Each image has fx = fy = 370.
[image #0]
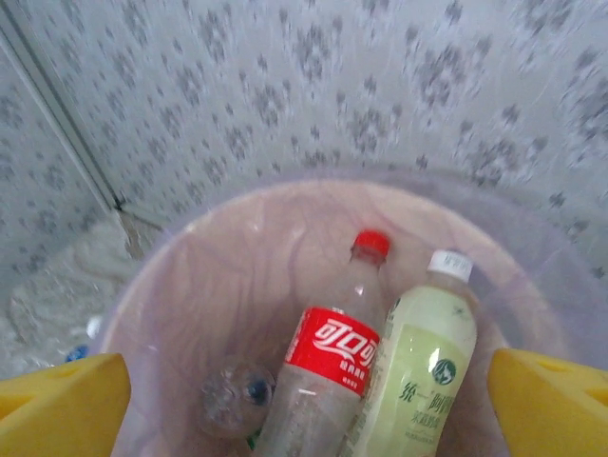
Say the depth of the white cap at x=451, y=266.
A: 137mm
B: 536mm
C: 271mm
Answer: C
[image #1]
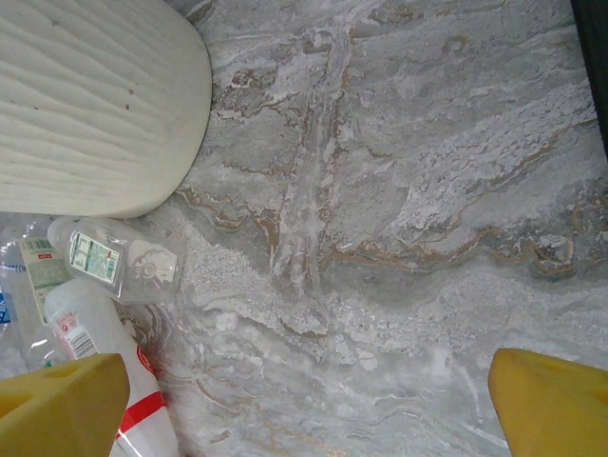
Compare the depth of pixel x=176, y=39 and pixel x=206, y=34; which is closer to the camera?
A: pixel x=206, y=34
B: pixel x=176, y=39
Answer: B
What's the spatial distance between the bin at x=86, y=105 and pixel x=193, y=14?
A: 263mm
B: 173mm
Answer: B
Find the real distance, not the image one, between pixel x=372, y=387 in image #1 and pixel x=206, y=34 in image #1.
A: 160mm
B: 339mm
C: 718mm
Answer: B
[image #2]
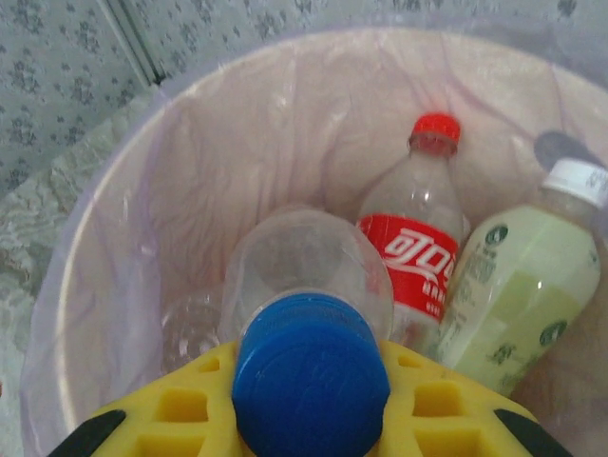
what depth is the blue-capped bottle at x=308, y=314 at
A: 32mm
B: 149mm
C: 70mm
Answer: C
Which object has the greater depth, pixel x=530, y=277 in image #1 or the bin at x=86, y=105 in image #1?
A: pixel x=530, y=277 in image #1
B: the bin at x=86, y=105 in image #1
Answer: B
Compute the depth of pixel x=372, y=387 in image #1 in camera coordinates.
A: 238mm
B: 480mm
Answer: A
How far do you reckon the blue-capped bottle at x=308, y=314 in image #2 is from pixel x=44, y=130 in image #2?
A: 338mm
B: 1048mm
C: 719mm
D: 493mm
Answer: C
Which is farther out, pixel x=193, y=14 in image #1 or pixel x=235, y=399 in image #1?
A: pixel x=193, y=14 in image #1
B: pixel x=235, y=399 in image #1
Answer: A
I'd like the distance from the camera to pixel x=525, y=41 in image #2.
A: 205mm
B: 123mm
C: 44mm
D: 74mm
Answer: A
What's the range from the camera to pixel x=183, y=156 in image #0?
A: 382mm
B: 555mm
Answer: B
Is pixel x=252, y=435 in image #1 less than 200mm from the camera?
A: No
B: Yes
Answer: A
